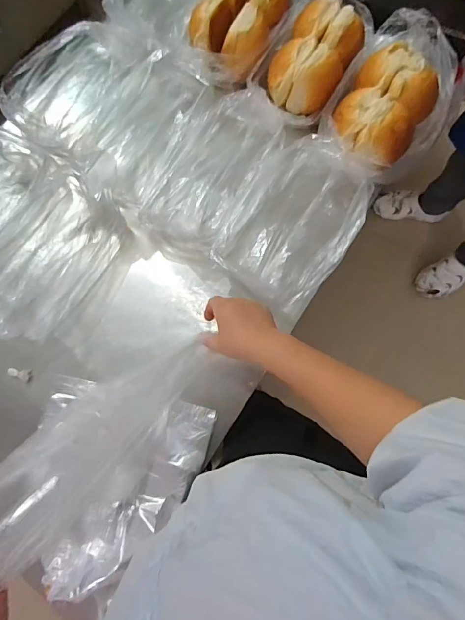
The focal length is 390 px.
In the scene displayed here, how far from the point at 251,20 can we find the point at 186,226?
0.462 meters

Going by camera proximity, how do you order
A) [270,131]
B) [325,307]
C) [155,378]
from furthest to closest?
1. [325,307]
2. [270,131]
3. [155,378]

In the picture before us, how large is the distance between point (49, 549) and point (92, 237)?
0.549 metres

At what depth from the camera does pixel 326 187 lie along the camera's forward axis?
0.763m

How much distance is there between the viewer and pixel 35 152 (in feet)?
2.567

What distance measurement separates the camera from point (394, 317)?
5.194ft

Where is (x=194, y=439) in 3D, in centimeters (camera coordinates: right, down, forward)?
(-6.6, 21.4, 65.8)

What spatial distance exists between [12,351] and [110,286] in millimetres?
219

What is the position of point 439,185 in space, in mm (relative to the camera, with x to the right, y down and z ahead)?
(718, -439, 1352)

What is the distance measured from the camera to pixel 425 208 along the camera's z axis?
1.463 metres

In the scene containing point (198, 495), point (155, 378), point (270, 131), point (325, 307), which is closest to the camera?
point (198, 495)

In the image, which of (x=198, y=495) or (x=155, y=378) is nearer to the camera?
(x=198, y=495)

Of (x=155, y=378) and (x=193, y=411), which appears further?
(x=193, y=411)

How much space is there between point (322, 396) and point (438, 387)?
123.3cm

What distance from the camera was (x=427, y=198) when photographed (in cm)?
143.2

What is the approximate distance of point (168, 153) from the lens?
2.667ft

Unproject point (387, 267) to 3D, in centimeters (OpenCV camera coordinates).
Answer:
(62.9, -18.2, 159.9)

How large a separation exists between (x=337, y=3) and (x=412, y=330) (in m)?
1.167

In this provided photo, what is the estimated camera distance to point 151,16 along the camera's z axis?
0.880 meters

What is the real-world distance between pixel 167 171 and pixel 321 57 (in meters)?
0.372

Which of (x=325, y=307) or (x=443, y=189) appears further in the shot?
(x=325, y=307)

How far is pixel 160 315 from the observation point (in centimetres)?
73.4

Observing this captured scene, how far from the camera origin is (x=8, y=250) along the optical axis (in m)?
0.751
